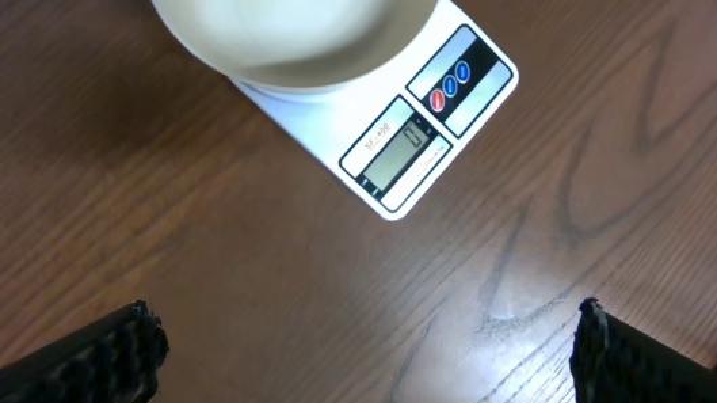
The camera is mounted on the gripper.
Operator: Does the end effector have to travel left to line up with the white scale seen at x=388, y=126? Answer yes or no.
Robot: No.
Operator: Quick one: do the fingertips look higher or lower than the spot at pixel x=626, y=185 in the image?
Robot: Lower.
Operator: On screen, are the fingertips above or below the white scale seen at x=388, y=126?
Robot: Below.
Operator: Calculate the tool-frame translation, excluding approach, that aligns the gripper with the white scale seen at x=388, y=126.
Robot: Right 13 mm, down 33 mm.
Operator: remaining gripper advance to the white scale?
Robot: 229 mm.
